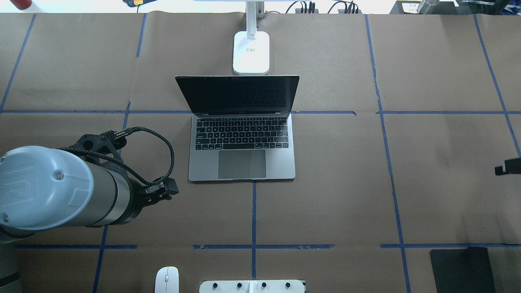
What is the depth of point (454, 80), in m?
0.94
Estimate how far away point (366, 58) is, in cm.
97.4
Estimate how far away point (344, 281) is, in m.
0.73
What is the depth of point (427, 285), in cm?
72.9
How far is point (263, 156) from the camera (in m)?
0.83
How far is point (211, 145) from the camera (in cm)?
85.0
